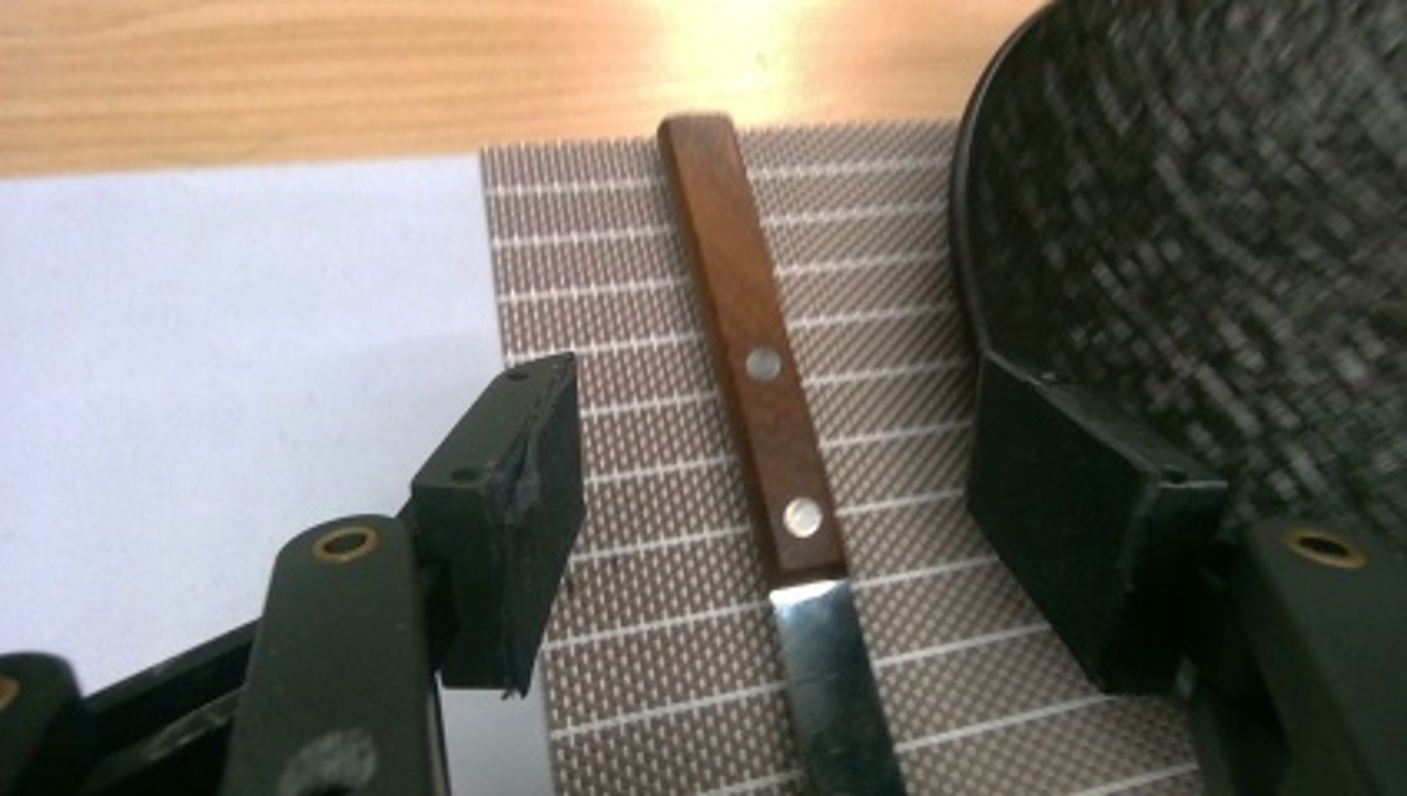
> Along the camera's axes, how far is it from the striped placemat located at (665, 701) to the brown wooden handle located at (721, 223) in each of left/right, up/down and forward/back? (Unit: centimetres) Roughly is fine. Positive means right and up and forward.
(1, 8, 3)
> With the knife located at (834, 698) as the fixed target, is the brown wooden handle located at (721, 223) moved down or up in the image?
down
> Does the brown wooden handle located at (721, 223) measure more than 2.6cm in width? Yes or no?
No
